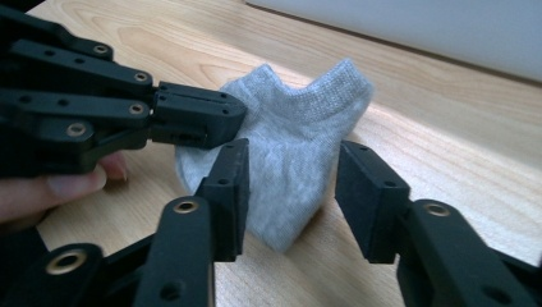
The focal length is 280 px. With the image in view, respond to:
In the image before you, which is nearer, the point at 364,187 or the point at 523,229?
the point at 364,187

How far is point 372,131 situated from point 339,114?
0.041 meters

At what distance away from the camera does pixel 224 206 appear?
0.238ft

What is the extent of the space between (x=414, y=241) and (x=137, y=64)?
0.748 ft

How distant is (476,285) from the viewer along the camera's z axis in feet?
0.156

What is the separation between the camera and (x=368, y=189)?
0.076 metres

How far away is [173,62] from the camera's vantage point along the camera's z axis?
0.687 ft

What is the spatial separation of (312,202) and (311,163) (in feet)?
0.049

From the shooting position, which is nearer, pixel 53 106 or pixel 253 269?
pixel 53 106

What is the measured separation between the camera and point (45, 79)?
0.109m

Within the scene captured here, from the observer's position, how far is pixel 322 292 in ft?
0.339

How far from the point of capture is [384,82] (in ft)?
0.496

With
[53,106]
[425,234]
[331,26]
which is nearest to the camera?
[425,234]

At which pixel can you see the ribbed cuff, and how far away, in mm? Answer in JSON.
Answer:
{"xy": [332, 90], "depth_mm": 98}

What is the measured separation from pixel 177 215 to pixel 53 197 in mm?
79

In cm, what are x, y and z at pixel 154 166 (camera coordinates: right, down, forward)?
(-6.6, 0.7, 15.8)

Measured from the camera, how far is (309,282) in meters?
0.106

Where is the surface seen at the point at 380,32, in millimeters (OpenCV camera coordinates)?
(64, -71, 161)
